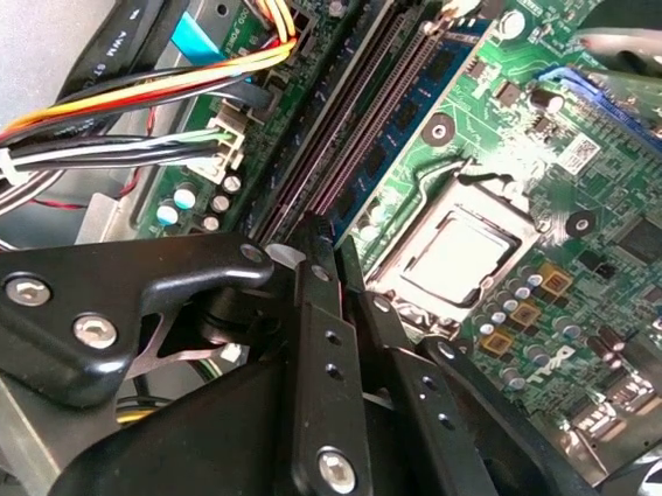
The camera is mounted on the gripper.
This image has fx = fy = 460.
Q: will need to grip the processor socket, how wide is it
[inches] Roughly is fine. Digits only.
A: 2
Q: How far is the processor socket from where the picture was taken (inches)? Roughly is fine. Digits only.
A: 7
